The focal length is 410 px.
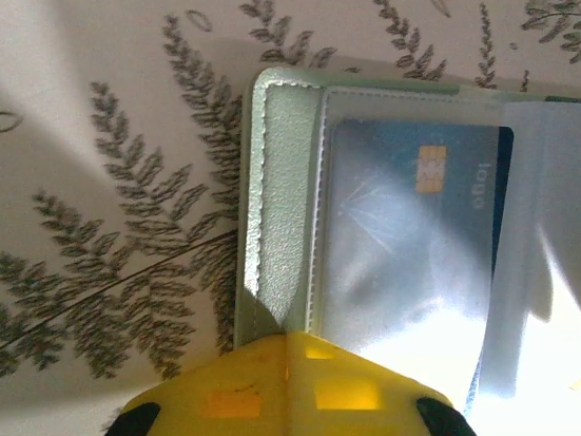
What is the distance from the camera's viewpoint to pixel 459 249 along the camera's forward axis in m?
0.11

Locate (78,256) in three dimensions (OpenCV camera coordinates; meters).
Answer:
(-0.038, 0.007, 0.073)

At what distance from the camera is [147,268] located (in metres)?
0.08

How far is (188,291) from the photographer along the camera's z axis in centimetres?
8.4

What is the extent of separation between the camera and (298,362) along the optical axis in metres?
0.08

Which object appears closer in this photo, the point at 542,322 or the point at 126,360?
the point at 126,360

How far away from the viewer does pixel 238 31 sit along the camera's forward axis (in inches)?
3.16

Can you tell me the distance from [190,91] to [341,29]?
39mm

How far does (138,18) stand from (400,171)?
65mm

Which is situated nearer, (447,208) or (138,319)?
(138,319)

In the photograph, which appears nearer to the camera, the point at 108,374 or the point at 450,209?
the point at 108,374

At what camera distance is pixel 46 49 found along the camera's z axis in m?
0.07

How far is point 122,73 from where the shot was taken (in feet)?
0.23

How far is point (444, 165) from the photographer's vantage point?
0.10m

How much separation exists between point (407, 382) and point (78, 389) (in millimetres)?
60

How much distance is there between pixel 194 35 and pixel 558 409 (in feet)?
0.63

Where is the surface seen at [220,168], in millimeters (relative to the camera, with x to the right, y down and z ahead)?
(-14, -10, 83)

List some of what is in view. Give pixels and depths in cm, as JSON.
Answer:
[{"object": "blue credit card", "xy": [408, 235], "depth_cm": 10.3}, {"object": "card holder", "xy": [276, 213], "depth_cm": 8.8}]
